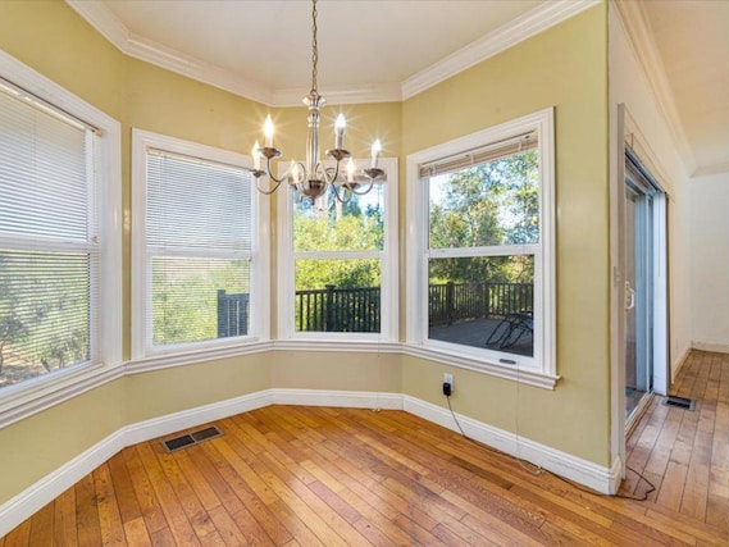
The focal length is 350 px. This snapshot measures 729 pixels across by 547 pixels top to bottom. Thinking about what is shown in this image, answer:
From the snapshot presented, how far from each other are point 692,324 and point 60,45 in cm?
784

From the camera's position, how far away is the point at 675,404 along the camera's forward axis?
330cm

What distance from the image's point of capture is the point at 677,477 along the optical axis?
2.13 m

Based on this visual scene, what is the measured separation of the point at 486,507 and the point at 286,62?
3.10 metres

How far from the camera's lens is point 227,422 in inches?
105

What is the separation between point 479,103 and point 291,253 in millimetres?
1832

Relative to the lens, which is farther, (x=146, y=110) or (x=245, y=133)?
(x=245, y=133)

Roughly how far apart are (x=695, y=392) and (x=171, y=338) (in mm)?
4888

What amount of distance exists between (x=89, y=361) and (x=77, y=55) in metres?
1.80

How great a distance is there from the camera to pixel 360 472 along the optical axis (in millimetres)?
2057

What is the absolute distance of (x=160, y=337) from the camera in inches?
97.2

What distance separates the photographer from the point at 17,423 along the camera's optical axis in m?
1.57

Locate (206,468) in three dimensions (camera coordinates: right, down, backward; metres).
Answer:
(-0.96, 1.18, -2.05)

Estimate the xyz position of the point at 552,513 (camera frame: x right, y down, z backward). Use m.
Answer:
(0.92, 1.18, -1.77)

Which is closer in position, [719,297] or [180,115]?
[180,115]

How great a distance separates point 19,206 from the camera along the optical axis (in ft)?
5.41

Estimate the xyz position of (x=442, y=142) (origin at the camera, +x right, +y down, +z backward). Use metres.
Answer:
(0.58, -0.99, -2.68)

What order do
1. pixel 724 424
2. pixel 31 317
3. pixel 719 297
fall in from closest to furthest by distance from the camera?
pixel 31 317
pixel 724 424
pixel 719 297

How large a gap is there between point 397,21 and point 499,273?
1.75m

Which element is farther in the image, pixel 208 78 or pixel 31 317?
pixel 208 78

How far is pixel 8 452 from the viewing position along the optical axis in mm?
1539

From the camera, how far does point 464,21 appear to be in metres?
2.20

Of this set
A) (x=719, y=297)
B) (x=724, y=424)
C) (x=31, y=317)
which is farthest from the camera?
(x=719, y=297)
